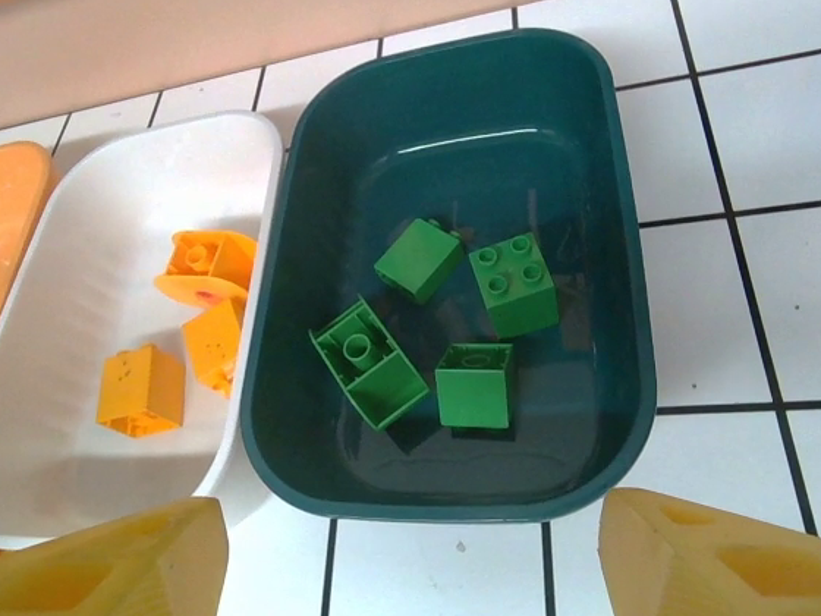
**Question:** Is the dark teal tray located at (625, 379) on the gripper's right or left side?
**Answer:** Right

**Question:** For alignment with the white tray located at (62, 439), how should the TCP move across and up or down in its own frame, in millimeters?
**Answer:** 198 mm left / 144 mm down

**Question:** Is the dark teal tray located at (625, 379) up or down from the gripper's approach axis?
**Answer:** Down

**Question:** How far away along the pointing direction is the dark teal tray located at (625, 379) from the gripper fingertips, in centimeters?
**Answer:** 12.6 cm

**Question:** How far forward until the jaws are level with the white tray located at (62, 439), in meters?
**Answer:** 0.198 m

